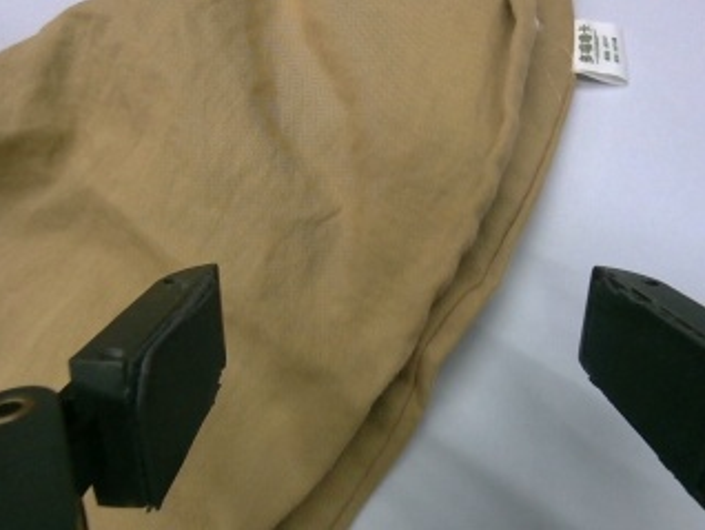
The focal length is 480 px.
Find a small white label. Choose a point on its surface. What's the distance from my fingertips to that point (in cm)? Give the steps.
Where the fingertips would meet: pixel (398, 300), depth ~ 11.2 cm
Small white label: pixel (597, 52), depth ~ 15.9 cm
Forward = object depth - fingertip depth = 15.9 - 11.2 = 4.7 cm
Right of the fingertips ~ 7.0 cm
Down from the fingertips ~ -7.9 cm
Straight-line distance = sqrt(forward**2 + right**2 + down**2) = sqrt(4.7**2 + 7.0**2 + (-7.9)**2) = 11.6 cm
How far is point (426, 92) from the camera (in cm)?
15.6
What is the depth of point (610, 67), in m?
0.156
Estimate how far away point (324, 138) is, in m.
0.152
